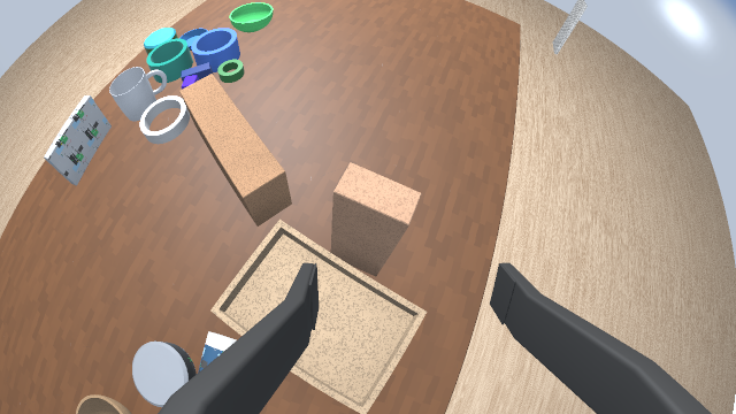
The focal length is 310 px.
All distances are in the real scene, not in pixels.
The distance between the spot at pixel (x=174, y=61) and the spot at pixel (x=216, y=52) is 9 cm.
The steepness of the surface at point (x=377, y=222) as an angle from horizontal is 90 deg.
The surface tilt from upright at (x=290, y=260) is 90 deg.
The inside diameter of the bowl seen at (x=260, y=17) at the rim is 9 cm.
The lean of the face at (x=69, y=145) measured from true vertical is 0 deg.
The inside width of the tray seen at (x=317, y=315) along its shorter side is 13 cm.
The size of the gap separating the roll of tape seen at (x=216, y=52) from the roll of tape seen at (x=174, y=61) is 1 cm.
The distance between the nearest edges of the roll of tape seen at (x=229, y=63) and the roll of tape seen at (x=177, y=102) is 9 cm.
